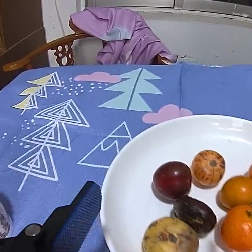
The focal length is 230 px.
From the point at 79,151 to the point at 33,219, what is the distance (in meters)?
0.114

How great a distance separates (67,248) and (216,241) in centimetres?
16.0

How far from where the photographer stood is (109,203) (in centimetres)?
20.4

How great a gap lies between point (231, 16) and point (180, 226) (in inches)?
53.12

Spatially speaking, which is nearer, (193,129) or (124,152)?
(124,152)

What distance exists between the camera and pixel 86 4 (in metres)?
1.250

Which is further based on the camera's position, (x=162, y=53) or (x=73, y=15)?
(x=73, y=15)

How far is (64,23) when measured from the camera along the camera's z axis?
1218 mm

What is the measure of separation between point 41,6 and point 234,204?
137.7cm

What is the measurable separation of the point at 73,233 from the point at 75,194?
171 mm

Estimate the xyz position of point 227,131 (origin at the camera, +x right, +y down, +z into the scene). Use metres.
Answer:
(0.136, 0.007, 0.283)

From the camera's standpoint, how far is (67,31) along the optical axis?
4.103 feet

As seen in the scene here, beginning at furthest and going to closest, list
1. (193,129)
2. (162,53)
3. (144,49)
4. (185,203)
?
(144,49), (162,53), (193,129), (185,203)

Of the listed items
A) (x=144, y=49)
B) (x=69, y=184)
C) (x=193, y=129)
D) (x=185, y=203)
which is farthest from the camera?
(x=144, y=49)

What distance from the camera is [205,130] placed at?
0.941 feet

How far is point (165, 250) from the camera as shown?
15.3 centimetres

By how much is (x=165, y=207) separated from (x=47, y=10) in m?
1.325

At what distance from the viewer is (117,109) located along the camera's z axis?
36.8 cm

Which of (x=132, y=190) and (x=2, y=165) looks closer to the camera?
(x=132, y=190)

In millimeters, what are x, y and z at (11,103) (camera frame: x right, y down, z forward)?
(-233, -43, 409)

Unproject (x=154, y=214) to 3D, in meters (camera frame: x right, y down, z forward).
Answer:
(0.026, 0.089, 0.216)

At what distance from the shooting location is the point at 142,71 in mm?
463

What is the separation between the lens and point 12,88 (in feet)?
1.474
